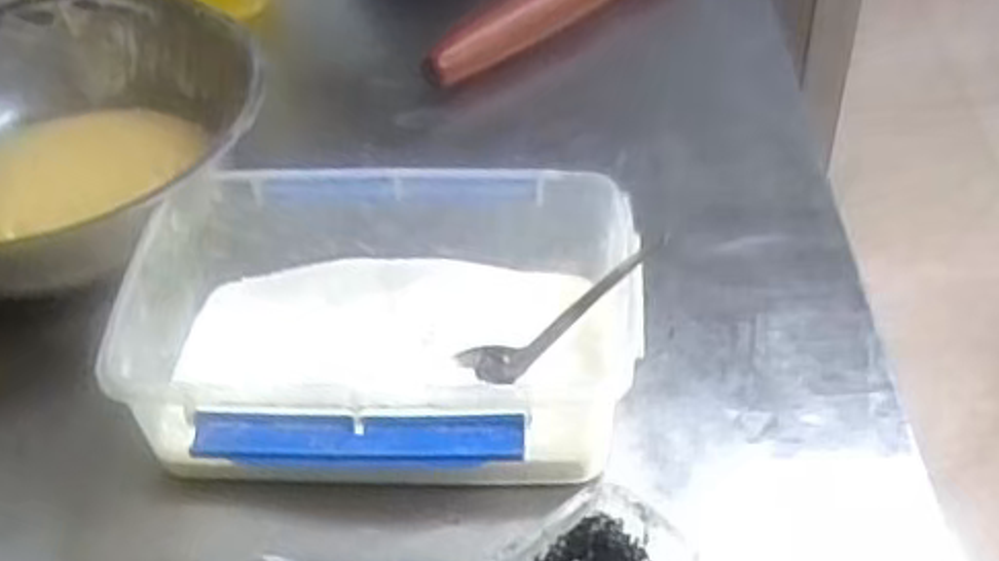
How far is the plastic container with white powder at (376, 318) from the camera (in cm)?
71.4
